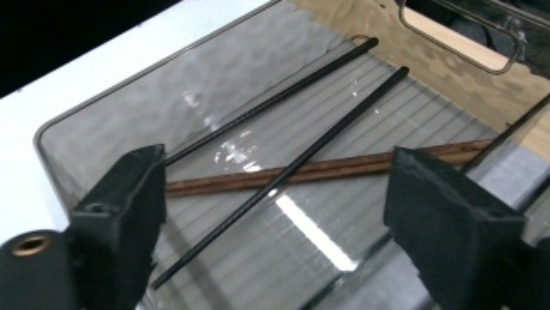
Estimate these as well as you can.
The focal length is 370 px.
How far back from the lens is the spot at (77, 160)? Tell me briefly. About 21.6 centimeters.
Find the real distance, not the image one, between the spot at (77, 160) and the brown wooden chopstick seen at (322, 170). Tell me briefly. The distance is about 15.4 centimeters.
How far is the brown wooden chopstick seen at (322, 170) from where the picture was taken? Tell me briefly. Maybe 24.9 centimeters.
